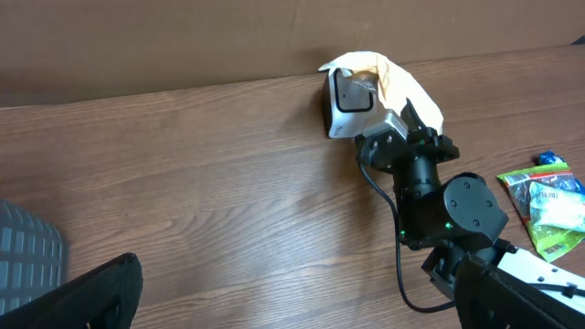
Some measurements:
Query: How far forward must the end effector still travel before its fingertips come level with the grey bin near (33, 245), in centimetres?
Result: Around 20.8 cm forward.
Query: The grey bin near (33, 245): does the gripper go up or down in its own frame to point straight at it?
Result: The gripper should go down.
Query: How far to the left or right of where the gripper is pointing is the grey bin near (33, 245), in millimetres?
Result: It comes to 321 mm left.
